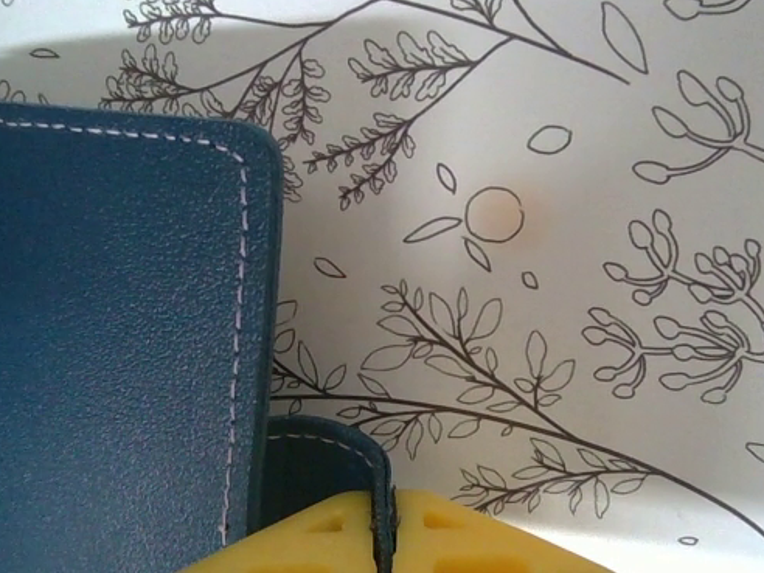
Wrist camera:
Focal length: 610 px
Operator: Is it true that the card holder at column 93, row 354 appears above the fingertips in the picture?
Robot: yes
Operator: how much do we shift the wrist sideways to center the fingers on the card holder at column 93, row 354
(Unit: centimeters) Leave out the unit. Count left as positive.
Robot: +4.1
